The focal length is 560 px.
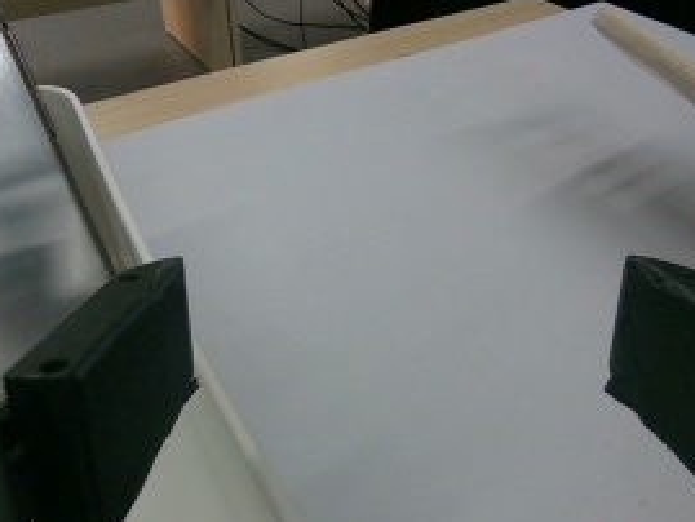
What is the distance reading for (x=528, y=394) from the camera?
0.24 metres

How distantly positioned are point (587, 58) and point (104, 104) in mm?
420

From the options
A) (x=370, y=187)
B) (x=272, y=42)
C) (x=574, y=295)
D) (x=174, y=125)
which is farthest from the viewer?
(x=272, y=42)

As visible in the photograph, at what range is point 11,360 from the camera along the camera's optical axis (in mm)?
234

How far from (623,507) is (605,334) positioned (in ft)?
0.28

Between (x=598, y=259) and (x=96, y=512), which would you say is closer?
(x=96, y=512)

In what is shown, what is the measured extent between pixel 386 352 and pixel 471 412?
4.6 centimetres

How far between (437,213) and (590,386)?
0.435 feet

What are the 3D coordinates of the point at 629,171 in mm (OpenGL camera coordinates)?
(189, 60, -370)

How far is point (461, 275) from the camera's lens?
11.70 inches

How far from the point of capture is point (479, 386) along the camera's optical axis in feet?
0.81

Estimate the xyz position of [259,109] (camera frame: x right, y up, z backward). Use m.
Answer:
(-0.065, 0.113, -0.416)

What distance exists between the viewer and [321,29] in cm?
207.9

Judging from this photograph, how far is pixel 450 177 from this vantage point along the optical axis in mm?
361

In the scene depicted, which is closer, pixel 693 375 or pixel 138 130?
pixel 693 375

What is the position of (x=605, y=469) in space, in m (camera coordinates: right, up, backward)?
(0.103, -0.083, -0.221)

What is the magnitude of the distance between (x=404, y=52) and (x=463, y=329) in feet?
1.18

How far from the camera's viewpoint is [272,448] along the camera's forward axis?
22.4 centimetres

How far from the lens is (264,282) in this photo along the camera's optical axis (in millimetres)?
290

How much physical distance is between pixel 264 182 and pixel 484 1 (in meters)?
1.27

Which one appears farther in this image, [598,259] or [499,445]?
[598,259]

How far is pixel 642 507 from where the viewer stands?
21.1 cm

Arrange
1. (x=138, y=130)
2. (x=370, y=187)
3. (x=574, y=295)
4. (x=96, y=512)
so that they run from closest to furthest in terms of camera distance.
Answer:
(x=96, y=512) → (x=574, y=295) → (x=370, y=187) → (x=138, y=130)
